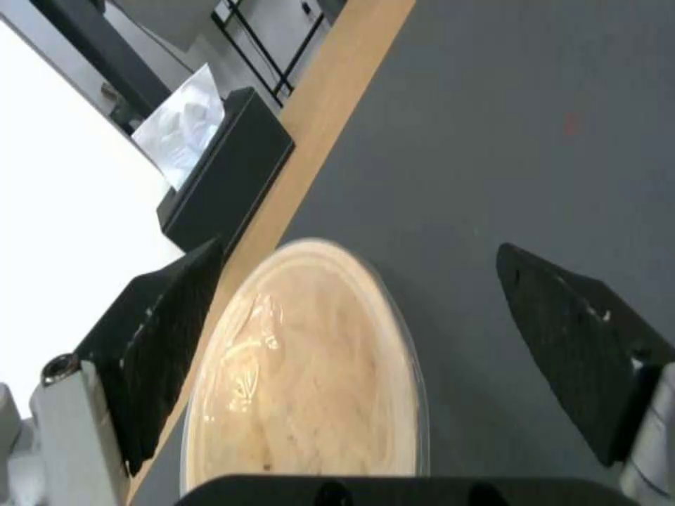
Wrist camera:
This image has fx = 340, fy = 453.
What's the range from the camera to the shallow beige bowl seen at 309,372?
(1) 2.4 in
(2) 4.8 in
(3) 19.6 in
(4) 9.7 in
(4) 9.7 in

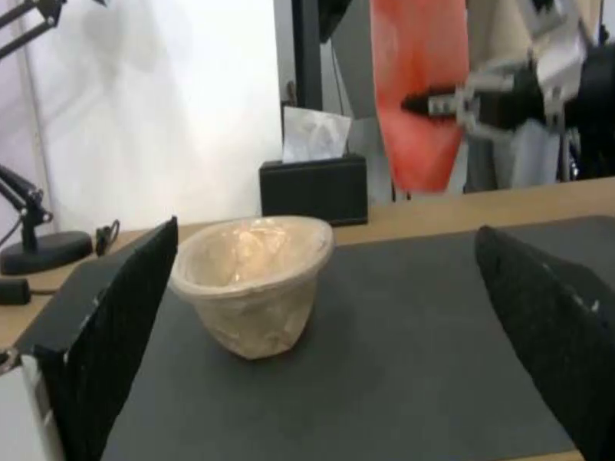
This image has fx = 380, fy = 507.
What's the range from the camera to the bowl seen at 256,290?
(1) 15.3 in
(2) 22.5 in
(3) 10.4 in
(3) 10.4 in

